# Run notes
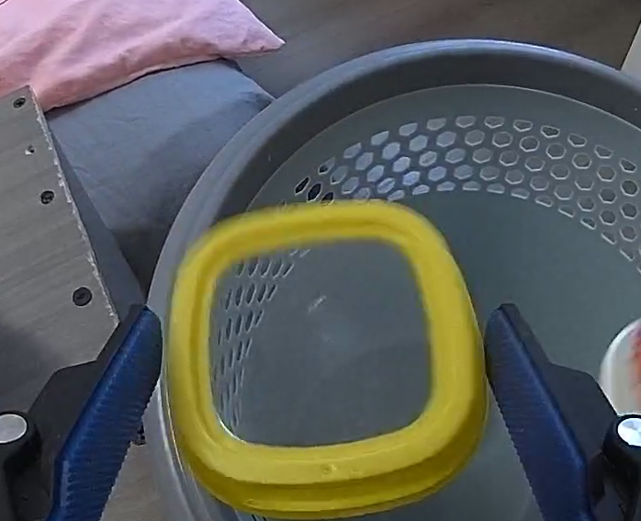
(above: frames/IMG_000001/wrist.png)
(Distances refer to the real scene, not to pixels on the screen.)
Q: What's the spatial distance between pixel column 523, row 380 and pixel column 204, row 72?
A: 42.9 centimeters
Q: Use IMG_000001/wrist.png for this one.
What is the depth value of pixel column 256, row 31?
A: 49.1 centimeters
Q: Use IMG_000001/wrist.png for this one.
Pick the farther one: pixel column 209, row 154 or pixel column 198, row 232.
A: pixel column 209, row 154
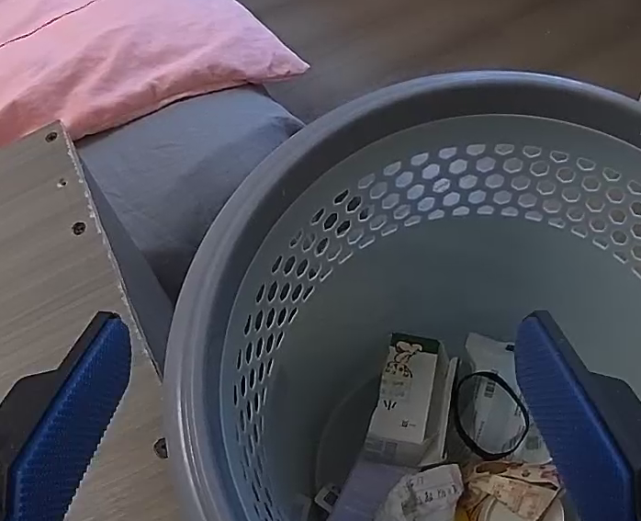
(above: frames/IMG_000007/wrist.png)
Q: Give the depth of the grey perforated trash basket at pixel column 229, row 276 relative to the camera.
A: 19.0 centimeters
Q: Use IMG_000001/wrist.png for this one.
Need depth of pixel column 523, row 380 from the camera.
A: 9.5 centimeters
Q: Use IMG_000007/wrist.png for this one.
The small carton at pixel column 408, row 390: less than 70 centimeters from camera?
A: yes
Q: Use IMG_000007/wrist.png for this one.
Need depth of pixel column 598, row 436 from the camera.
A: 7.9 centimeters
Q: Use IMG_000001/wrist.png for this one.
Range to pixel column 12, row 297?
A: 19.7 centimeters
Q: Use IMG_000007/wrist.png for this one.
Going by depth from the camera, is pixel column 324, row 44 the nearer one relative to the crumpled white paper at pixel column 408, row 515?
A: no
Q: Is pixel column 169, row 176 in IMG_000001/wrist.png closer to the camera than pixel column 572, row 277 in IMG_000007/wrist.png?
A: no
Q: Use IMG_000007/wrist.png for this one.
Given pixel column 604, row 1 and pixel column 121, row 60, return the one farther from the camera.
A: pixel column 604, row 1
